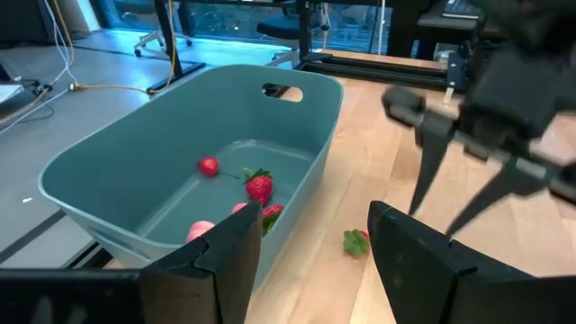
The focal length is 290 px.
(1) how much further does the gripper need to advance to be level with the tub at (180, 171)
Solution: 24.2 centimeters
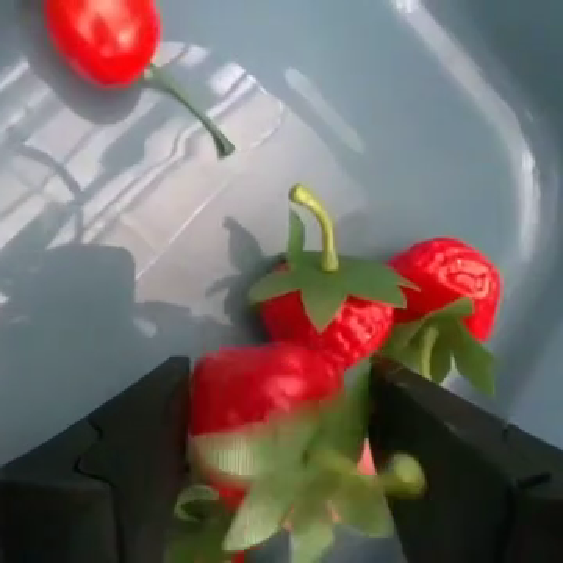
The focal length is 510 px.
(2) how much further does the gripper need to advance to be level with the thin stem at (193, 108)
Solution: 3.9 centimeters
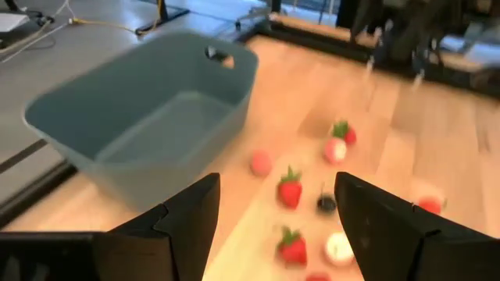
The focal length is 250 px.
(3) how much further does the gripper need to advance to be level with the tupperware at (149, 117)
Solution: 33.5 centimeters
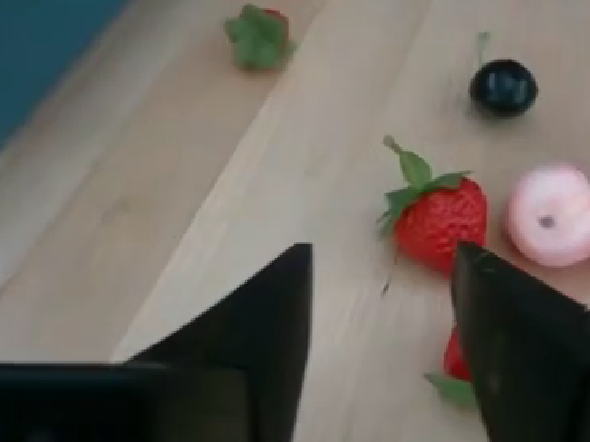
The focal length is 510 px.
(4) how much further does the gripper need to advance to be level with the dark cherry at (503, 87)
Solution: 10.1 centimeters
